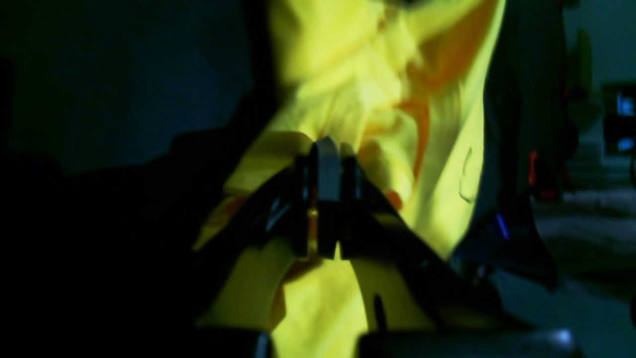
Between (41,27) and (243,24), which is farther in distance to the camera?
(243,24)

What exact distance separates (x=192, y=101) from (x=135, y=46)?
2.9cm

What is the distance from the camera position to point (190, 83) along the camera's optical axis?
126mm

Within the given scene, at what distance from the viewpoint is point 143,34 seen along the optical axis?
0.11 meters

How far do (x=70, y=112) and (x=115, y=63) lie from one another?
0.03 metres

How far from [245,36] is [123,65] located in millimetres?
60

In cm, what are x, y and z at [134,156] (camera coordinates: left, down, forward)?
(7.9, -1.1, 11.2)

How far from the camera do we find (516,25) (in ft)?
1.32

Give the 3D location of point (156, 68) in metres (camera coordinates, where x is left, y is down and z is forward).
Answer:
(0.073, -0.050, 0.117)

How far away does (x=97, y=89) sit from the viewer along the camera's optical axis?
0.10 m

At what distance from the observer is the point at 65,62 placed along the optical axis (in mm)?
99

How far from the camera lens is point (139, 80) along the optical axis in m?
0.11

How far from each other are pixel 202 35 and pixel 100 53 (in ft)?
0.14

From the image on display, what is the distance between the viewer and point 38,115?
0.310 feet

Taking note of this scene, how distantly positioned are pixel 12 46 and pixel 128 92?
3.5cm

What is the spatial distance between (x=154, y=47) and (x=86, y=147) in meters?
0.05

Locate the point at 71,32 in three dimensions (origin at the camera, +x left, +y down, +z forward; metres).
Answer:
(0.095, -0.056, 0.100)

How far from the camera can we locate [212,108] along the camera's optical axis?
13.2 cm

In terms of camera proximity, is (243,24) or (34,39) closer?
(34,39)

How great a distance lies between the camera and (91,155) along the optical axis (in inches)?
4.08
